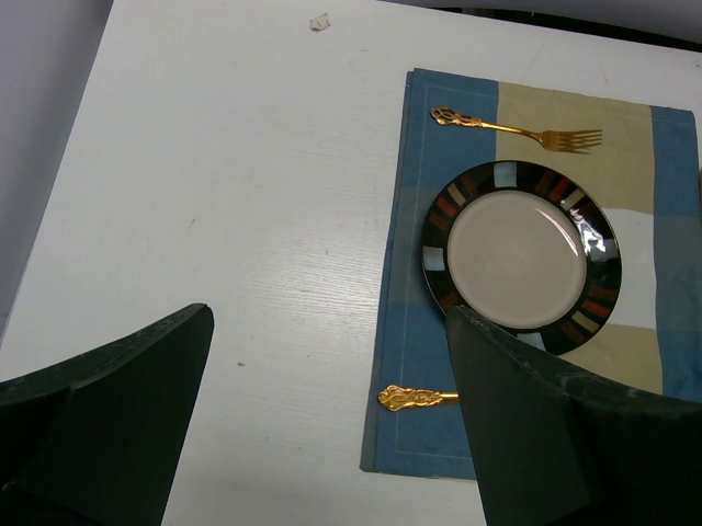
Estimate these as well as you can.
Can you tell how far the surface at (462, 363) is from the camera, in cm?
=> 13.2 cm.
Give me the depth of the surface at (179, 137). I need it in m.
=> 0.509 m.
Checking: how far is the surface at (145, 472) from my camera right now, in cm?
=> 10.4 cm.
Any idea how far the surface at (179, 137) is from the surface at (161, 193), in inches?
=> 2.9 in.
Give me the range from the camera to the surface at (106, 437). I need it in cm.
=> 8.7 cm.
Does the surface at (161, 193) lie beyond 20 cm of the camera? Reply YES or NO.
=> YES.
